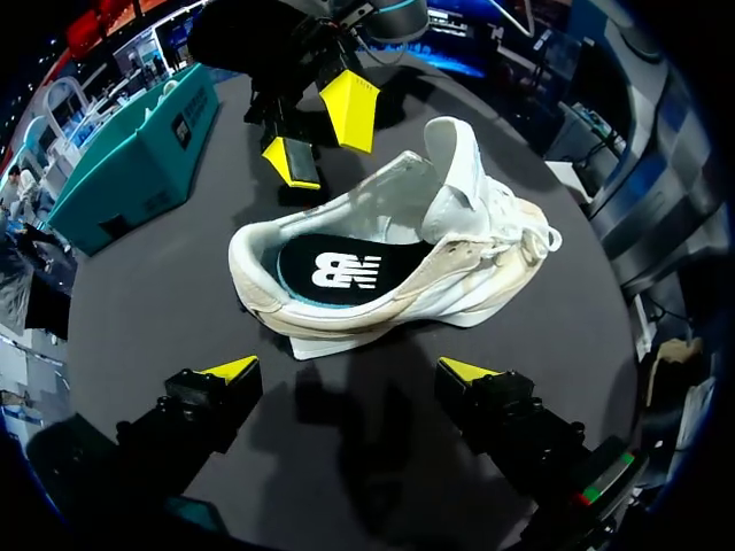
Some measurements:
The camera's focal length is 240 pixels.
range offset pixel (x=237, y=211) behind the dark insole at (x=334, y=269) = 11.7 cm.
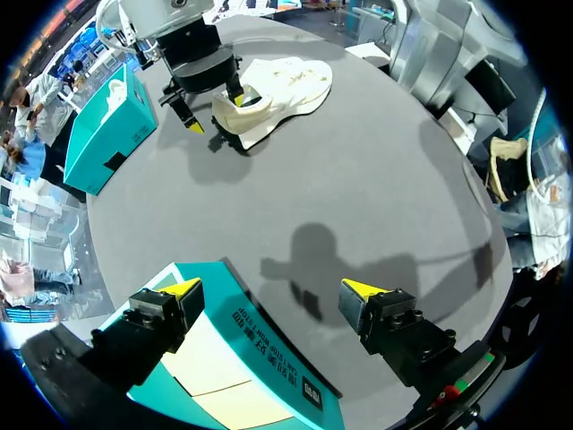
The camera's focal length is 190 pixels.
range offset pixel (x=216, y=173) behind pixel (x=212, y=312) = 17.0 cm.
